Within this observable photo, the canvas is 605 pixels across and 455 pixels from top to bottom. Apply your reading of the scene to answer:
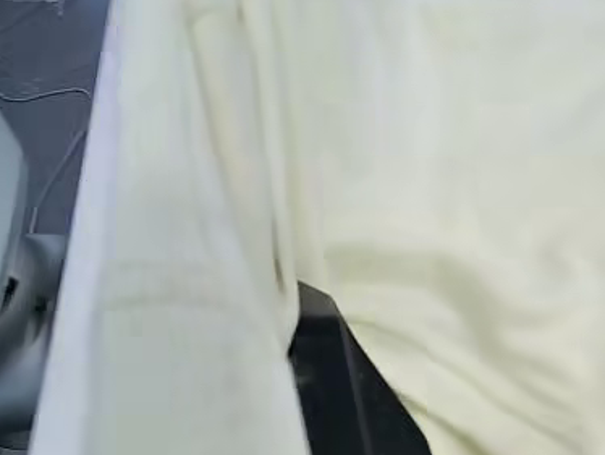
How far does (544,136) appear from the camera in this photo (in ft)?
0.715

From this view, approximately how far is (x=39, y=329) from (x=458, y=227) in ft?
0.674

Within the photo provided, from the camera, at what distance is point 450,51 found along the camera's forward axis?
0.250 metres

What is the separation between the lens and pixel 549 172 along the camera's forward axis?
0.685 feet

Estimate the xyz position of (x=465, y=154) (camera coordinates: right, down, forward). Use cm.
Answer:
(6.9, -3.1, 21.8)

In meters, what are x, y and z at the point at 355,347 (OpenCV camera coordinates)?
(0.008, 0.018, 0.074)

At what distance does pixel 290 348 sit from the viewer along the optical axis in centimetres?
7.2

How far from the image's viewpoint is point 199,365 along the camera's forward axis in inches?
2.64

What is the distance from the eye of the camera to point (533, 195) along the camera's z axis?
204 mm

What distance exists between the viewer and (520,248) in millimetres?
190

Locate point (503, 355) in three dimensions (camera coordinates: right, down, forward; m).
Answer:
(0.068, 0.044, 0.169)

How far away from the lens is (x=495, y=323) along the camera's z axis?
0.174 metres

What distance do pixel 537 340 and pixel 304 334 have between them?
0.125 metres

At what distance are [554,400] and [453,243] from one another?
0.063 metres

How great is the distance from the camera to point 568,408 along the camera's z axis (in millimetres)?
156

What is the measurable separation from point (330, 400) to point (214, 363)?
1.7 cm
